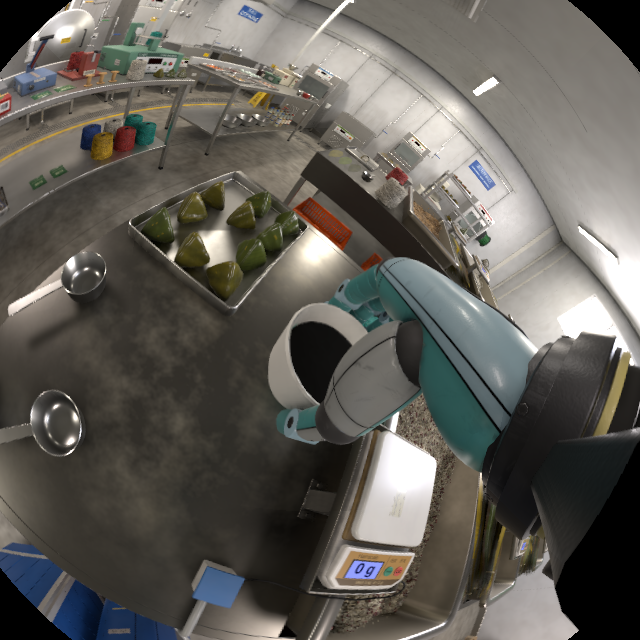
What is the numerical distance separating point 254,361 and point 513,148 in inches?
229.90

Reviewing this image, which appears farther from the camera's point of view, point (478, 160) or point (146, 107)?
point (478, 160)

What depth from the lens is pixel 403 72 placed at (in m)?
2.801

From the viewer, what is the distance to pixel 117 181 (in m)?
1.177

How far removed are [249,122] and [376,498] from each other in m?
3.267

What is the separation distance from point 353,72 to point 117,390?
6009 millimetres

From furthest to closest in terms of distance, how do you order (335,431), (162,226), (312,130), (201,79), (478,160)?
(312,130), (478,160), (201,79), (162,226), (335,431)

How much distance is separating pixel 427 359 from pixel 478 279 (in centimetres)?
277.2

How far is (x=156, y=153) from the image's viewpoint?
151.7cm

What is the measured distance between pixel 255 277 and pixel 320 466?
413 mm

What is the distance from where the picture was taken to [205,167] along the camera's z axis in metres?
1.800

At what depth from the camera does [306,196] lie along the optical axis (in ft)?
8.304

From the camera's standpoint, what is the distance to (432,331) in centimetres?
7.6

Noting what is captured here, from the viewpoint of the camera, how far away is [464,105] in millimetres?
2875

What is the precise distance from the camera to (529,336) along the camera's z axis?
3573mm

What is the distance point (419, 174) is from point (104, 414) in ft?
18.859

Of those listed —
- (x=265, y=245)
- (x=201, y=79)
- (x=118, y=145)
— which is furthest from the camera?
(x=201, y=79)

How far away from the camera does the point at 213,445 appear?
319 mm

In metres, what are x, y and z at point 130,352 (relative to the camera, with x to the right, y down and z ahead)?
(-0.300, 0.051, 0.303)

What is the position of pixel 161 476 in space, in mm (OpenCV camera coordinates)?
(-228, 225, 247)

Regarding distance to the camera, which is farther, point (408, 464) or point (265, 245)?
point (265, 245)

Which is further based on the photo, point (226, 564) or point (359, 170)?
point (359, 170)

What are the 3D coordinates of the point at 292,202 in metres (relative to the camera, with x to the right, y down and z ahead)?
(-0.282, -1.206, 2.296)
